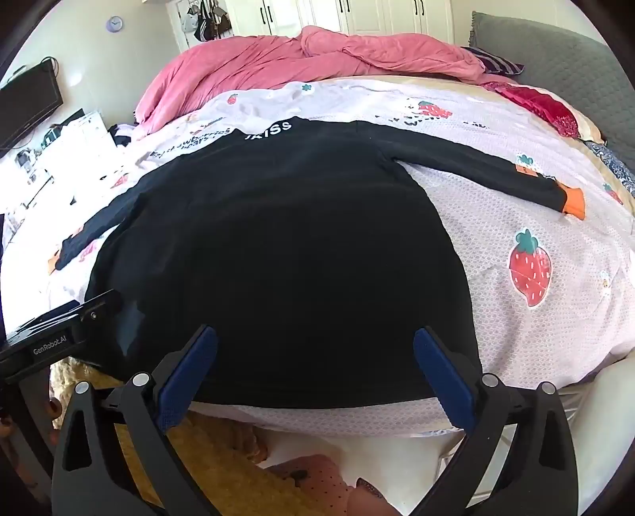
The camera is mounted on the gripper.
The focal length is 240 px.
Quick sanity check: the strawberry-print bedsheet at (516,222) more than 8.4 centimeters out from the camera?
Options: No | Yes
Yes
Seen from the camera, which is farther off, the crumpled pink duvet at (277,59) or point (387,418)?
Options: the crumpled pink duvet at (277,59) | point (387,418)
the crumpled pink duvet at (277,59)
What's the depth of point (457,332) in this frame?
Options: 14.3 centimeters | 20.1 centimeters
14.3 centimeters
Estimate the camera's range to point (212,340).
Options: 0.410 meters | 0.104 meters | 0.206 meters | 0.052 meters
0.104 meters
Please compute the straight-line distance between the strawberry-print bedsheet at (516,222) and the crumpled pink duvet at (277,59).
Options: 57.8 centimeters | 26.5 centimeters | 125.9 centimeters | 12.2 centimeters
125.9 centimeters
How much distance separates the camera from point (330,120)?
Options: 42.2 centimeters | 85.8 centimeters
42.2 centimeters
